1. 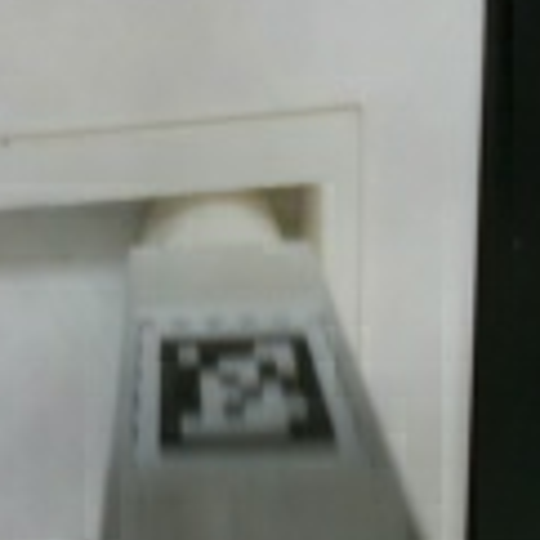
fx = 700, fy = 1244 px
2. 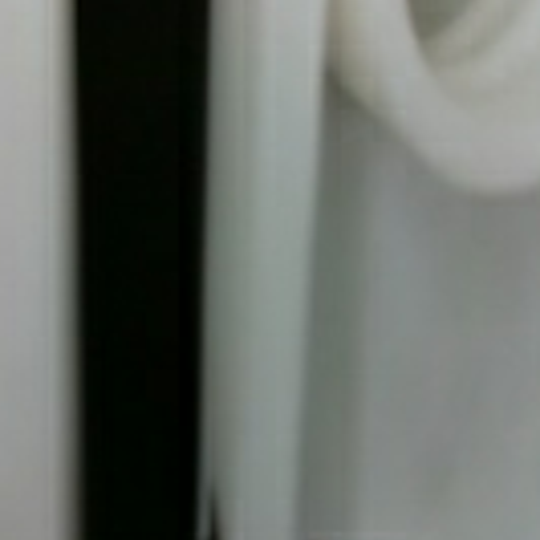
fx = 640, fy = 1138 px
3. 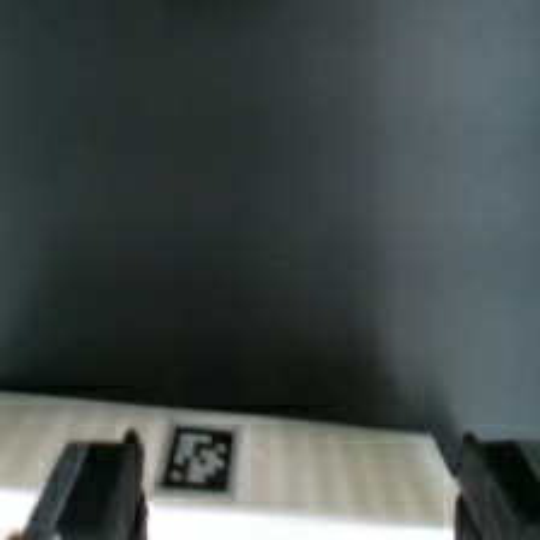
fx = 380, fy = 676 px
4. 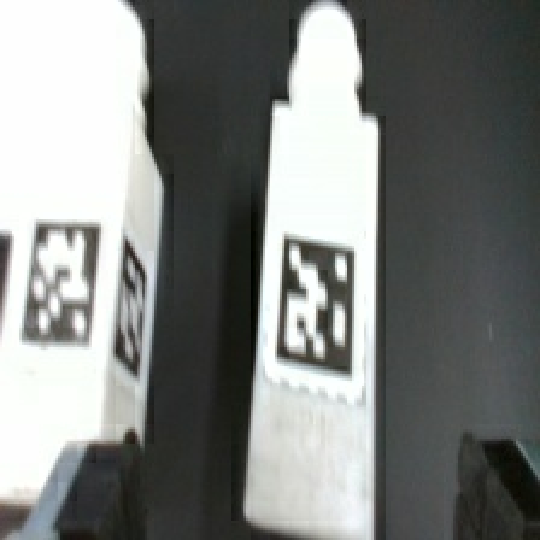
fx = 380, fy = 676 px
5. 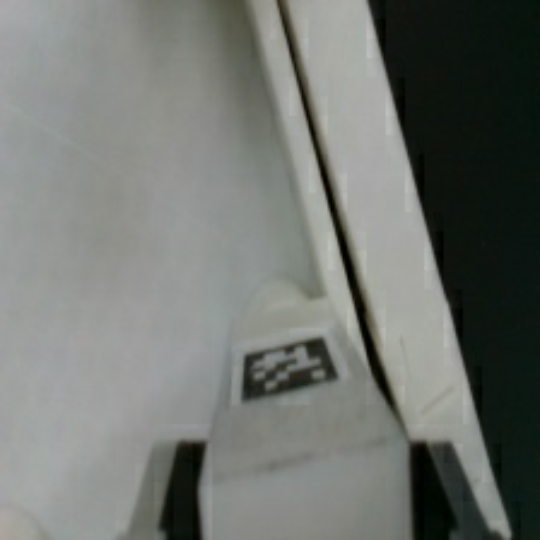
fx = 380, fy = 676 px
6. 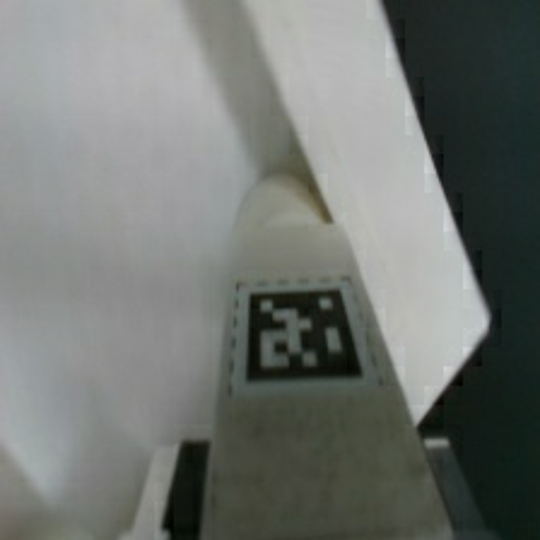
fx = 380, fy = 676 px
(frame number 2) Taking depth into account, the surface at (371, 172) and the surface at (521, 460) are 4.5 cm apart.
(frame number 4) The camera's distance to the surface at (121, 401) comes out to 11.0 cm.
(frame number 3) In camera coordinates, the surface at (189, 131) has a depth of 12.4 cm.
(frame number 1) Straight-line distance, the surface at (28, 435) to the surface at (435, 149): 9.3 cm.
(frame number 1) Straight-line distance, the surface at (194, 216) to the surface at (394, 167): 3.6 cm.
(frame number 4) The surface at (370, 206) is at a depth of 10.7 cm.
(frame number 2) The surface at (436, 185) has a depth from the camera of 8.3 cm.
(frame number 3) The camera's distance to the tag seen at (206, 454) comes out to 12.2 cm.
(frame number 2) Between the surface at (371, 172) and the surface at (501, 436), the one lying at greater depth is the surface at (501, 436).
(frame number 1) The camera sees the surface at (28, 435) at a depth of 15.5 cm.
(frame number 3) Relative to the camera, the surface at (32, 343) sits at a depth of 13.3 cm.
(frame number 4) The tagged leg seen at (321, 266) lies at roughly 10.4 cm from the camera.
